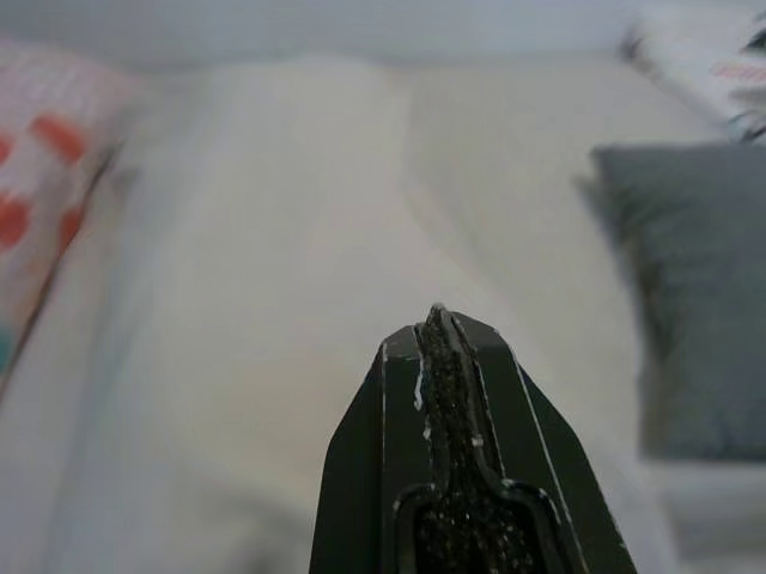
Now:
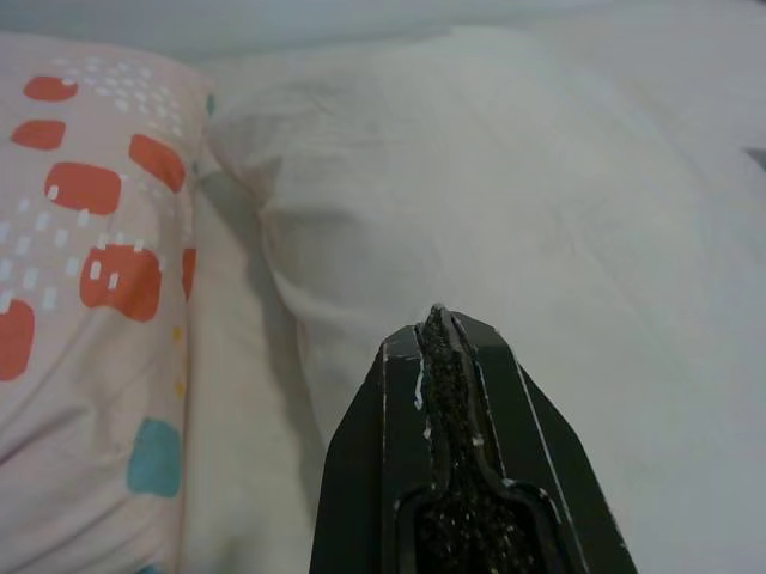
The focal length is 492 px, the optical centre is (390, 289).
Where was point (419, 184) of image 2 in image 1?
[190, 160]
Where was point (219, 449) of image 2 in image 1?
[46, 361]
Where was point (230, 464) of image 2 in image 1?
[50, 373]
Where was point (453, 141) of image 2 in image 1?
[231, 135]
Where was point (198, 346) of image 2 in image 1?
[57, 286]
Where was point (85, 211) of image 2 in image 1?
out of view
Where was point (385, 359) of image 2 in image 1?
on the gripper
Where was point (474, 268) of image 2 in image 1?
[192, 215]
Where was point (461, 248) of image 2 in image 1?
[191, 202]
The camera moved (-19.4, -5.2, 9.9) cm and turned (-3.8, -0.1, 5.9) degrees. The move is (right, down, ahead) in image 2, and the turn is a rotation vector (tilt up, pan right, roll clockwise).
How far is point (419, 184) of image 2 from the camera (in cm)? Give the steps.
Match in image 1: (190, 160)
Lens distortion: small
With the camera's turn undone = (190, 160) rotated by (3.8, 0.1, -5.9) degrees = (173, 146)
Shift in x = 173 - 419 = -246 px
Pixels from centre = 173 - 390 = -217 px
Depth = (focal length * move right - pixels from centre * move ahead) / shift = (492 * (-19.4) - (-217) * 9.9) / (-246) = (-9544.8 - (-2148.3)) / (-246) = -7396.5 / (-246) = 30.1 cm
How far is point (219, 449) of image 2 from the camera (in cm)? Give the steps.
Match in image 1: (46, 361)
Lens distortion: small
With the camera's turn undone = (46, 361) rotated by (3.8, 0.1, -5.9) degrees = (58, 362)
Shift in x = 58 - 219 = -161 px
Pixels from centre = 58 - 390 = -332 px
Depth = (focal length * move right - pixels from centre * move ahead) / shift = (492 * (-19.4) - (-332) * 9.9) / (-161) = (-9544.8 - (-3286.8)) / (-161) = -6258 / (-161) = 38.9 cm
